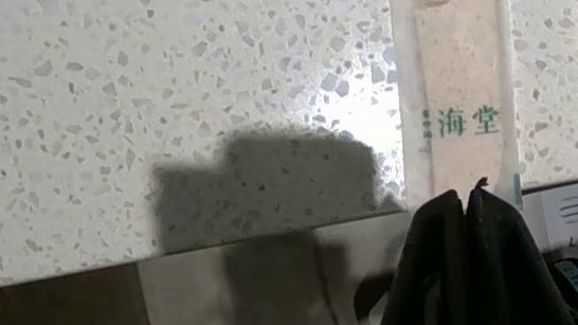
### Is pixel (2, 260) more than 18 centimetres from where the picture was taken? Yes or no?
yes

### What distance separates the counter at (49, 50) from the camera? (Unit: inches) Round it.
9 inches

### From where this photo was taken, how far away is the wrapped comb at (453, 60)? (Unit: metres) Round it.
0.22 metres

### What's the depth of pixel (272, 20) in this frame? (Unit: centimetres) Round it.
23 centimetres

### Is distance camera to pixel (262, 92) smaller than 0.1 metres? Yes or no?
no

